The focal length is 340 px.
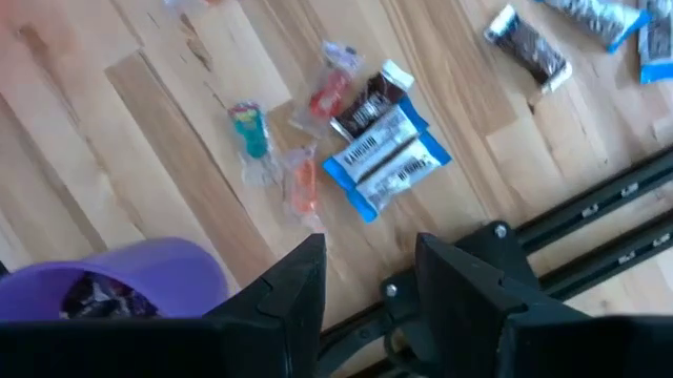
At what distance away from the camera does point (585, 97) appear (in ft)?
0.98

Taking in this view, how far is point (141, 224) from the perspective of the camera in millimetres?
313

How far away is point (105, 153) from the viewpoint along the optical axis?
304mm

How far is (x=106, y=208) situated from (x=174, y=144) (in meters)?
0.09

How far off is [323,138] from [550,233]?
8.51 inches

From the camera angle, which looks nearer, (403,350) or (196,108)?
(196,108)

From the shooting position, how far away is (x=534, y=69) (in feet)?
0.94

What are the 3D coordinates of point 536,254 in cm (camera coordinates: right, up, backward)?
(18.2, -6.2, -31.8)

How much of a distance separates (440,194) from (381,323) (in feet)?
0.42

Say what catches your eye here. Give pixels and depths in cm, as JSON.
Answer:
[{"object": "black frame rail", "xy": [589, 210], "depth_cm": 29.4}, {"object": "purple basket", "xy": [127, 278], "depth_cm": 19.9}]

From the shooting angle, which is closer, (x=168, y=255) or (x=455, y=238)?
(x=168, y=255)

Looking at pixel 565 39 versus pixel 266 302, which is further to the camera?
pixel 565 39

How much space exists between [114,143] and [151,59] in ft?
0.27

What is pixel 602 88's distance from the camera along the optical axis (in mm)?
298

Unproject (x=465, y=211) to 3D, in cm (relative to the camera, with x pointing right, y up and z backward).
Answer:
(11.2, -2.1, -31.3)

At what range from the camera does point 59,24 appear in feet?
0.95

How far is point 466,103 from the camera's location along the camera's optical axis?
299 mm

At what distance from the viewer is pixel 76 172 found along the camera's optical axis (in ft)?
1.00
